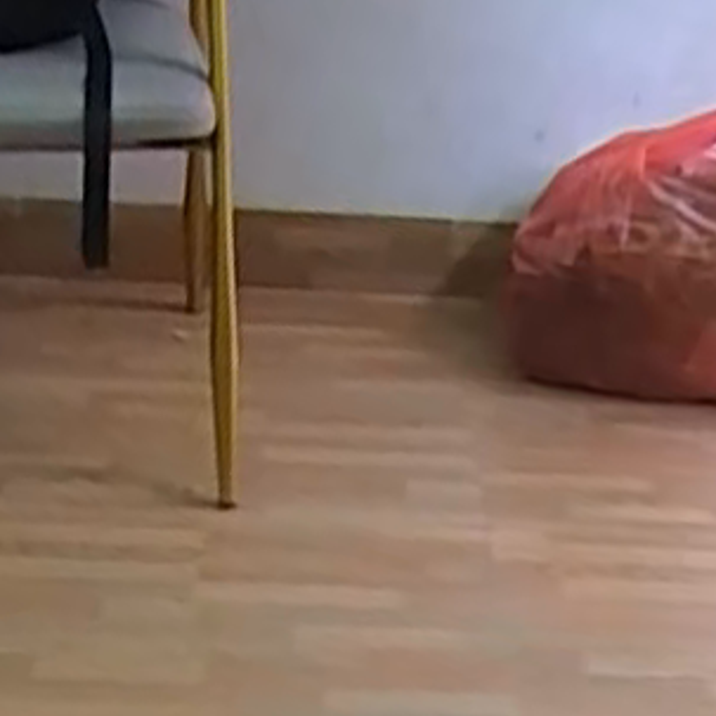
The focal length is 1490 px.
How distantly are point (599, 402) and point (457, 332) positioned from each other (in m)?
0.212

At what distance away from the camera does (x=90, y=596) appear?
4.482 feet

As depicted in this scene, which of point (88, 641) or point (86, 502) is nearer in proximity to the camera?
point (88, 641)

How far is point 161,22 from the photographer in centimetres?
154.8

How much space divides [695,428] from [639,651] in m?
0.450

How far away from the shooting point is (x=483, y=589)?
1.419 metres

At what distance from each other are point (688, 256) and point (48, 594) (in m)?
0.803

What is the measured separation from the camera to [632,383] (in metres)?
1.808

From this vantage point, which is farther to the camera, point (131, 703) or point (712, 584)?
point (712, 584)

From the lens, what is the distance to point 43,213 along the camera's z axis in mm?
2074

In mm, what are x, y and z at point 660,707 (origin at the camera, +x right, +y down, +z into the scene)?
(260, 301, 1281)

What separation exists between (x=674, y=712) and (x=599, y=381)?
0.594m

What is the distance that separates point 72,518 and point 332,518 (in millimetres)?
260

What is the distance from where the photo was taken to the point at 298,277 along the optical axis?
1.954m

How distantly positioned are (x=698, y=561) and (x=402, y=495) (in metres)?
0.307

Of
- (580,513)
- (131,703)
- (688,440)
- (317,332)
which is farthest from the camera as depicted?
(317,332)

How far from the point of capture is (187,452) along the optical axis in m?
1.623

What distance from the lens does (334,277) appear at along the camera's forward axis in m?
1.979

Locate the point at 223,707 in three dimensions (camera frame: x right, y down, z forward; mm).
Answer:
(-112, 290, 1241)

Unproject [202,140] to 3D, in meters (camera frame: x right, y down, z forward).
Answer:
(-0.150, -0.209, 1.425)

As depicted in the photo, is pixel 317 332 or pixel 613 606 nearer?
pixel 613 606

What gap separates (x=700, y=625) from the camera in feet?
4.519

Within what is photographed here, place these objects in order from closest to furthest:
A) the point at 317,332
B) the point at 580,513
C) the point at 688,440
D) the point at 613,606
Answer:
1. the point at 613,606
2. the point at 580,513
3. the point at 688,440
4. the point at 317,332
